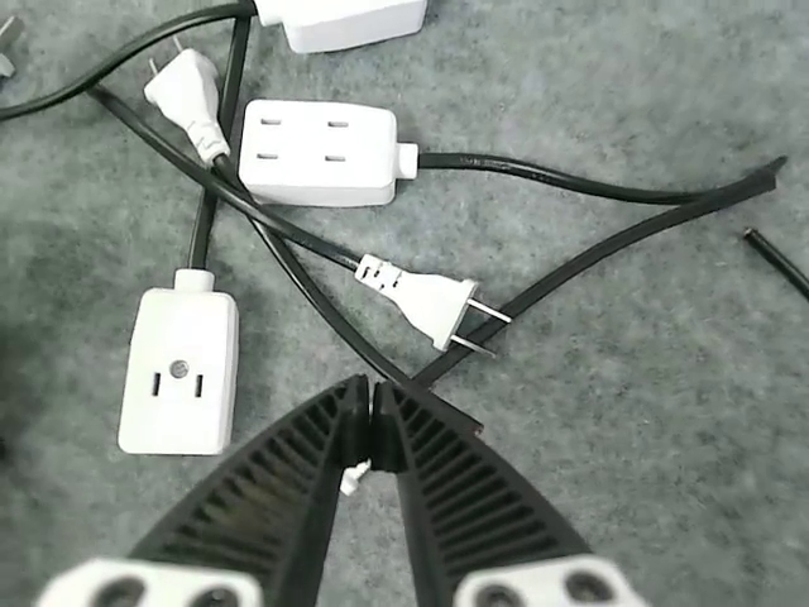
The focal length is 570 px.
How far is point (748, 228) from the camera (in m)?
0.193
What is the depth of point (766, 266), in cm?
19.1
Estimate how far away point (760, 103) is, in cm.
20.1
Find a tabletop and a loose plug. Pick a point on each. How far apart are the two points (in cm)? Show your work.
Tabletop: pixel (657, 378), depth ≈ 18.6 cm
Loose plug: pixel (430, 301), depth ≈ 18.2 cm
Difference in the image plane ≈ 7.8 cm
Depth difference = 18.6 - 18.2 = 0.4 cm
Total distance = sqrt(difference in the image plane^2 + depth difference^2) = sqrt(7.8^2 + 0.4^2) = 7.8 cm
